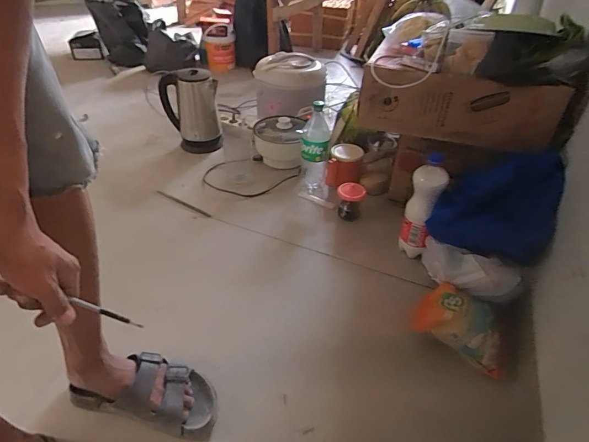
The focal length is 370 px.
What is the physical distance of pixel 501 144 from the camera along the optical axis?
2.545 ft

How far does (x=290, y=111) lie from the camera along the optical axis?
1339mm

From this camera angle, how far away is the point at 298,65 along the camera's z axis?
1333mm

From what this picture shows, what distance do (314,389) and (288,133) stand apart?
0.791m

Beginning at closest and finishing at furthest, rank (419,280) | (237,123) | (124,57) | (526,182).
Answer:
1. (526,182)
2. (419,280)
3. (237,123)
4. (124,57)

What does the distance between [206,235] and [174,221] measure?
0.114 m

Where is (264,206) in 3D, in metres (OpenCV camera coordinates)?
(-0.091, -0.044, 1.103)

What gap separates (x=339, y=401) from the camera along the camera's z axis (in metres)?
0.706

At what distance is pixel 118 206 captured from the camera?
43.10 inches

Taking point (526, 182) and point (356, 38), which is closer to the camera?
point (526, 182)

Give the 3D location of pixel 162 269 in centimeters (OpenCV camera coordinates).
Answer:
(-35.5, 13.0, 99.6)

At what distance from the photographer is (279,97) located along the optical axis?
133.8 centimetres

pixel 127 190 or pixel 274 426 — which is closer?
pixel 274 426

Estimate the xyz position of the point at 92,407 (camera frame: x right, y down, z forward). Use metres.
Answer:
(-0.338, 0.312, 0.619)

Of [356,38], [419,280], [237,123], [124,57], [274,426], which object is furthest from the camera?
[356,38]

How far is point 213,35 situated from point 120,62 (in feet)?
1.704

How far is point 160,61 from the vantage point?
1.916m

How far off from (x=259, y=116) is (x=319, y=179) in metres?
0.406

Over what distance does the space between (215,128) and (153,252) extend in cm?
51.9

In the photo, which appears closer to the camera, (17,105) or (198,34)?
(17,105)

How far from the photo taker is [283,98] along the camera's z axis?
133.5 centimetres

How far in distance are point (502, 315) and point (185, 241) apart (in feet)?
2.588

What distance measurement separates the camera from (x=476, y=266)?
71.3cm
